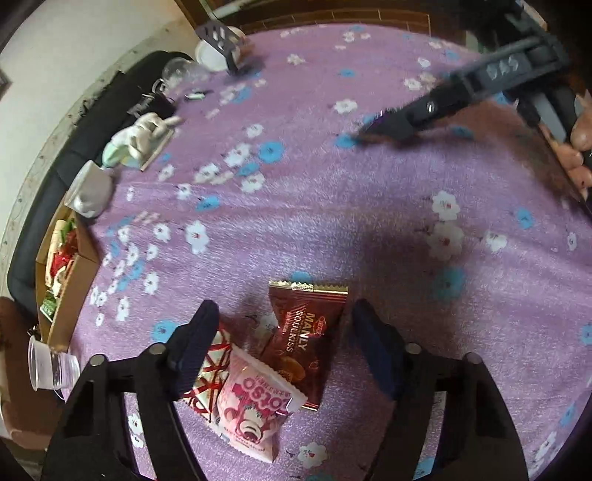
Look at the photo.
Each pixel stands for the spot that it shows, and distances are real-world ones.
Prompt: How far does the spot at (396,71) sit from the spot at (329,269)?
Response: 265 millimetres

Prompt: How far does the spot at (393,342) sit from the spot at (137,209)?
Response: 282 millimetres

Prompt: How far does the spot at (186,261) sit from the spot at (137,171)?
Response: 212 millimetres

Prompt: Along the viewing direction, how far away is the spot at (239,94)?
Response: 273 millimetres

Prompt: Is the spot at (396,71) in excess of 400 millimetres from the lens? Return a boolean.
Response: false

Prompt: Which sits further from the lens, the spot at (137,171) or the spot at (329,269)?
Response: the spot at (137,171)

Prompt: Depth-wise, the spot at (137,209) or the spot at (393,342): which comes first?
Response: the spot at (393,342)

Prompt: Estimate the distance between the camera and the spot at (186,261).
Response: 172 millimetres

